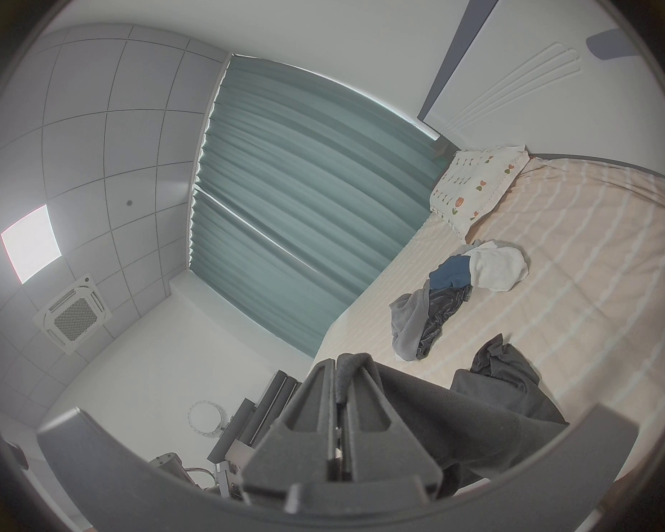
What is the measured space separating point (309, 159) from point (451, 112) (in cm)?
126.4

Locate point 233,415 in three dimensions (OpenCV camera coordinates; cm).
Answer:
(-143.6, 216.5, 205.4)

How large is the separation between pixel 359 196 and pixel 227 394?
3.184m

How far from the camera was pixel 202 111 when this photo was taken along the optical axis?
1425 millimetres

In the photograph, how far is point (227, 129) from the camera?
5.218ft

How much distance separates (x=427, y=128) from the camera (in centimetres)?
107.1

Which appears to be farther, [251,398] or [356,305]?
[251,398]

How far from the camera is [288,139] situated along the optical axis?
59.63 inches

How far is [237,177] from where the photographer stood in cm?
183.8

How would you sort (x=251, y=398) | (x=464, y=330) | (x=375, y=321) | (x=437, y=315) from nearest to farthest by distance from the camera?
(x=464, y=330), (x=437, y=315), (x=375, y=321), (x=251, y=398)

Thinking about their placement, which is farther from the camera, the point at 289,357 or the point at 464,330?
the point at 289,357

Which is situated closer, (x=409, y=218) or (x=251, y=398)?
(x=409, y=218)

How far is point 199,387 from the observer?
2090 millimetres

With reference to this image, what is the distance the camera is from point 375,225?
169.3 cm

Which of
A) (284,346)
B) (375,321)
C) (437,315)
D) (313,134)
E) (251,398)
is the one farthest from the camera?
(284,346)

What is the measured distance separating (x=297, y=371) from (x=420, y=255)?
9.038 ft

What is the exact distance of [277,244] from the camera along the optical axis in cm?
210.0

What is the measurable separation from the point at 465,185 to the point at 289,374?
3.176 metres

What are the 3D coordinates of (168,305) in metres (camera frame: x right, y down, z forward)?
(-2.896, 0.704, 2.602)

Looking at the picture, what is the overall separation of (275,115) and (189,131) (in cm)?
107.0

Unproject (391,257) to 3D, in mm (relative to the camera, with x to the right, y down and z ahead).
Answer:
(587, -78, 1793)

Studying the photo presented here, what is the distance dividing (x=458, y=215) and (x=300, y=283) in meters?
1.920

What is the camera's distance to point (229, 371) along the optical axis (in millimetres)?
2478
